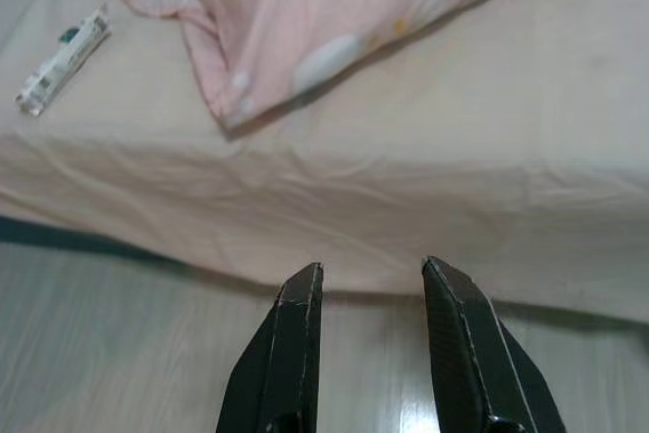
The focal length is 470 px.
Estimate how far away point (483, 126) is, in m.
0.406
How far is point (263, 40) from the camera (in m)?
0.373
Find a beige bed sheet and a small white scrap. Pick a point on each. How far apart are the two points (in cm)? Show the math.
Beige bed sheet: pixel (502, 149), depth ~ 39.6 cm
Small white scrap: pixel (40, 87), depth ~ 46.8 cm
Offset in the image plane ~ 44.2 cm
Depth offset = 46.8 - 39.6 = 7.2 cm
Total distance = sqrt(offset in the image plane**2 + depth offset**2) = sqrt(44.2**2 + 7.2**2) = 44.8 cm
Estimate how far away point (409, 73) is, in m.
0.435
